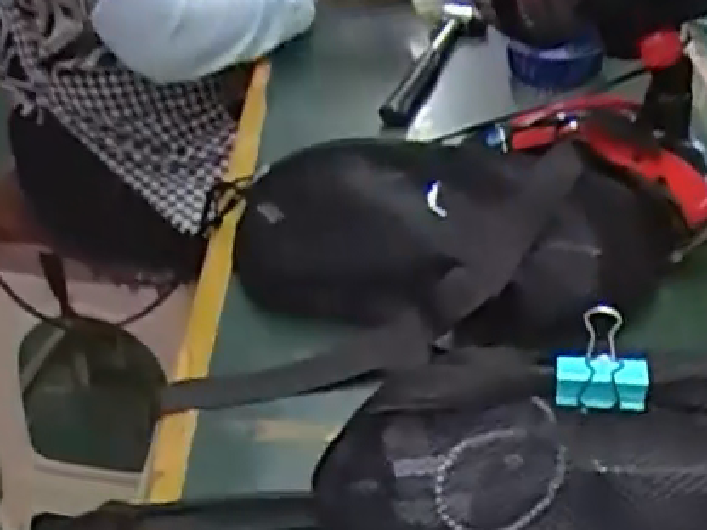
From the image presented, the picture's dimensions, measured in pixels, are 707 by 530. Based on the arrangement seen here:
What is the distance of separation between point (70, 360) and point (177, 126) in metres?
0.714

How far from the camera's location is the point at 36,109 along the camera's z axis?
1.024m

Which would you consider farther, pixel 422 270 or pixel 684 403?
pixel 422 270

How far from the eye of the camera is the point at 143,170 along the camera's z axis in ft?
3.233

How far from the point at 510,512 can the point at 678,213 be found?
0.278 m

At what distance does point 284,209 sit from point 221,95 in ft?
1.031

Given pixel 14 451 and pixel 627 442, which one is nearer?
pixel 627 442

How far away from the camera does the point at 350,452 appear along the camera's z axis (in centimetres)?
48.0

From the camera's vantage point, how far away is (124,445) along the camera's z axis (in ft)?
5.419

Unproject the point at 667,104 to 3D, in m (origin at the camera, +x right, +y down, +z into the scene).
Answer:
(0.217, -0.111, 0.685)

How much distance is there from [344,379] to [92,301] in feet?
2.198

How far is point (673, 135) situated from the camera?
0.694 m

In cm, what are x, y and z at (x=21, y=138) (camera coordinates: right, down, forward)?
(-36.2, -13.8, 108.0)

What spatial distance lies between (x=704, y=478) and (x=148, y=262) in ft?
2.461

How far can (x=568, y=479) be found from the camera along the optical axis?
0.445 m

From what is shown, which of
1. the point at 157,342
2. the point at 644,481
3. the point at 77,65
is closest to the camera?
the point at 644,481

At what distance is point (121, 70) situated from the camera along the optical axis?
0.929 m

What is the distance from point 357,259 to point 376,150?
72 millimetres

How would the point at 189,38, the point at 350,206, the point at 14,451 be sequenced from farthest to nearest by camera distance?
the point at 14,451 → the point at 189,38 → the point at 350,206

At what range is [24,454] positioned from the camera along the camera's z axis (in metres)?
1.348

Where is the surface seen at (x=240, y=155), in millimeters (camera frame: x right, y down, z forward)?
(-110, -107, 967)

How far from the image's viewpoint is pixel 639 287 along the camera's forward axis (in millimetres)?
614

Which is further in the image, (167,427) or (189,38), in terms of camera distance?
(189,38)
